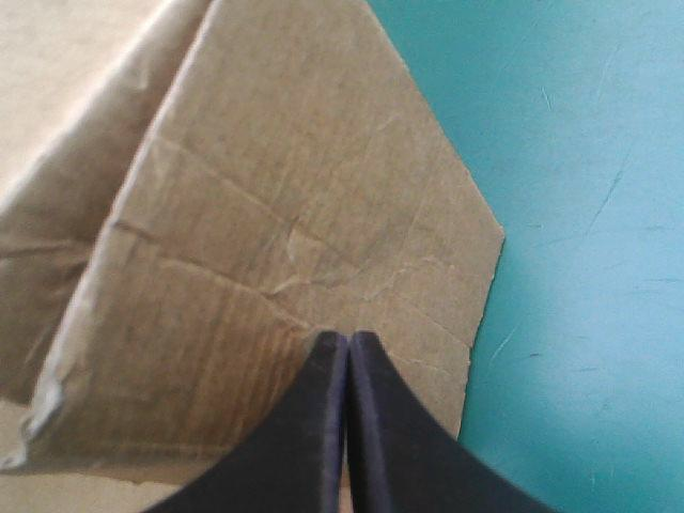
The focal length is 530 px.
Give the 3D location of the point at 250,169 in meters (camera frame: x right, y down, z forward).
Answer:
(-0.016, -0.011, 0.095)

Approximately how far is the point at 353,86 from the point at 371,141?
0.051 ft

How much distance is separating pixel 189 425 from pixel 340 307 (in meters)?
0.047

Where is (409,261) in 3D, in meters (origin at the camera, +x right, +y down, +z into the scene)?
(0.021, 0.009, 0.157)

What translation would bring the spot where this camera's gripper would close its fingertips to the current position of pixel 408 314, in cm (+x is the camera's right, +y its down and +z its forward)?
(2.0, -0.6, 4.2)

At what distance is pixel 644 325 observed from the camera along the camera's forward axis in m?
0.201

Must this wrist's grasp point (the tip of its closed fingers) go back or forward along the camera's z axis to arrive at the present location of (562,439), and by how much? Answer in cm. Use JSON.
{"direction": "forward", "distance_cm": 7.9}

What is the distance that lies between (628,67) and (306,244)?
19.6cm

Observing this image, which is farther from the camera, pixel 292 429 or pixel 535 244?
pixel 535 244

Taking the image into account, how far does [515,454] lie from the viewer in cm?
20.7

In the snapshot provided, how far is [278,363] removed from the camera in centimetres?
11.2

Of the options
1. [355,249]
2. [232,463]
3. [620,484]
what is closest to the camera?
[232,463]

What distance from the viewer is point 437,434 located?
0.260 ft

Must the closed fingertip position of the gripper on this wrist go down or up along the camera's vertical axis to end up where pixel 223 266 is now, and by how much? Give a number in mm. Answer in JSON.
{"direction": "up", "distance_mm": 26}

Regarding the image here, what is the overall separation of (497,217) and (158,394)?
0.618 ft

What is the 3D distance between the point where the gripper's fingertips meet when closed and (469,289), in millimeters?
100

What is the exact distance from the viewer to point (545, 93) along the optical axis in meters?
0.249

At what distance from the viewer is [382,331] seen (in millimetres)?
150

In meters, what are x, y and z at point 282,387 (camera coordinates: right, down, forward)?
(-0.013, 0.034, 0.114)

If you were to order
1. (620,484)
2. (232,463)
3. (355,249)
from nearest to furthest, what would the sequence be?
(232,463) < (355,249) < (620,484)

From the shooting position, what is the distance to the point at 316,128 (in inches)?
4.26

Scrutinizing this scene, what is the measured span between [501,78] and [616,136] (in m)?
0.062

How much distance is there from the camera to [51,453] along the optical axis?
0.073 meters

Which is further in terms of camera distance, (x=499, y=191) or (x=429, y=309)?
(x=499, y=191)

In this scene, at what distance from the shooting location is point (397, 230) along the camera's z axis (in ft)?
0.480

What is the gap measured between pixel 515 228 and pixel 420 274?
0.089 meters
